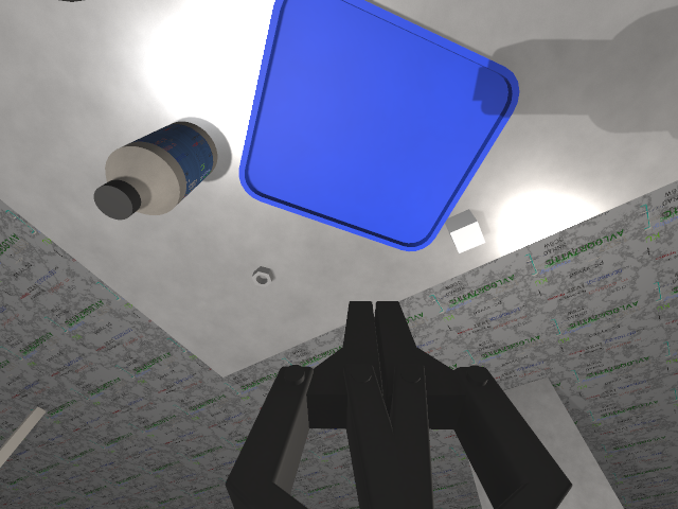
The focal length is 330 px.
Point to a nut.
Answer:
(261, 280)

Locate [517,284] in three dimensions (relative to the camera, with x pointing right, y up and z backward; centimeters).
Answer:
(67.4, -11.4, -125.2)

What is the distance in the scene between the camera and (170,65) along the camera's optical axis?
13.54 inches

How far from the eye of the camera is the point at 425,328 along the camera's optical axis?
4.561ft

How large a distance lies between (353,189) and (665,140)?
1.152 feet

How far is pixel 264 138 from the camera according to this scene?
0.378m

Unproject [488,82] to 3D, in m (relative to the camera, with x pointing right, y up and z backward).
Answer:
(0.154, 0.177, -0.341)

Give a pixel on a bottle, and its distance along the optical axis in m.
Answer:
(156, 171), 0.288 m

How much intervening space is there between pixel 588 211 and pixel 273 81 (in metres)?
0.409

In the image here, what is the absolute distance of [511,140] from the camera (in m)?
0.374

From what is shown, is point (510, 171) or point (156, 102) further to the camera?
point (510, 171)

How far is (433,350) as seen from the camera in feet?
4.796

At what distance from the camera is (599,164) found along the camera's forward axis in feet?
1.265

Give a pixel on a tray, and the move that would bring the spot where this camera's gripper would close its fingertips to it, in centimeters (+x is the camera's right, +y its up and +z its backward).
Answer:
(370, 120), offset (2.4, 16.7, -26.1)

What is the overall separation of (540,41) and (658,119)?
163 mm

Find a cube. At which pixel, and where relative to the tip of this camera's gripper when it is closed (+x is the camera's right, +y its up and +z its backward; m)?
(464, 231), offset (0.141, 0.047, -0.297)

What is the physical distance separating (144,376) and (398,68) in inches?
71.84

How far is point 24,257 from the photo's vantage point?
1255mm

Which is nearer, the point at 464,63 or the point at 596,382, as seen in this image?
the point at 464,63

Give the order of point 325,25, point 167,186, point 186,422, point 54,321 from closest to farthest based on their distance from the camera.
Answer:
point 167,186 < point 325,25 < point 54,321 < point 186,422

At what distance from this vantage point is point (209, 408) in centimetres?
176.0
